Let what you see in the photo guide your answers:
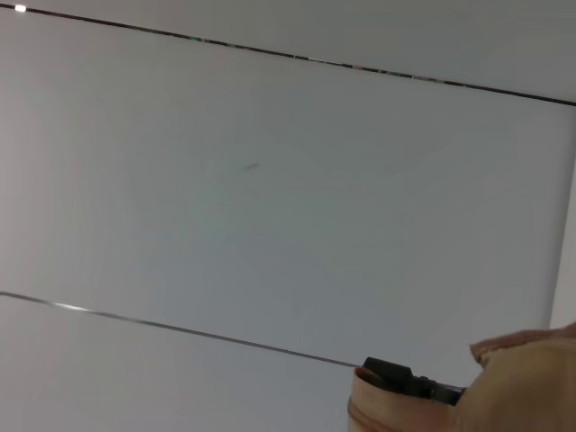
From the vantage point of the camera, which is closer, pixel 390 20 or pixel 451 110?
pixel 390 20

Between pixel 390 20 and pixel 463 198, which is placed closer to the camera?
pixel 390 20

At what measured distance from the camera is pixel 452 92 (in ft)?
2.577

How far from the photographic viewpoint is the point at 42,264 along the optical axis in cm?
78.2

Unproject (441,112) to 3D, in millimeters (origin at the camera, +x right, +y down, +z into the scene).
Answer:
(211, -151, 783)

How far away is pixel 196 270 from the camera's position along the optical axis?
2.526ft

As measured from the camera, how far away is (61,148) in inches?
31.52

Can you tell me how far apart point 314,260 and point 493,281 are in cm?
24.7

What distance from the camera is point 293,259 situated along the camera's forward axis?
0.766 metres

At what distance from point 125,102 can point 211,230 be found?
23.0 cm

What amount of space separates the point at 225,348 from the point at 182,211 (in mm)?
203

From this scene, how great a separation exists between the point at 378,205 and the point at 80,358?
0.467m

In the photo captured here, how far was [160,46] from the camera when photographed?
0.810m

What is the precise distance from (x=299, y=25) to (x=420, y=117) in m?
0.215

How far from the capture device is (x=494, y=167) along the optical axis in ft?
2.534

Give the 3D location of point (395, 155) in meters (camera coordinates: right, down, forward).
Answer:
(0.145, -0.089, 0.778)

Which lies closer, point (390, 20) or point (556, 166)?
point (390, 20)

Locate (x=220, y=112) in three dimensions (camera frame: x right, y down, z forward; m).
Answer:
(-0.107, -0.154, 0.795)

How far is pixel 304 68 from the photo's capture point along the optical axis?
79.7cm

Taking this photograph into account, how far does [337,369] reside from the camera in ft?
2.454

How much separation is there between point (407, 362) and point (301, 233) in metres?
0.228
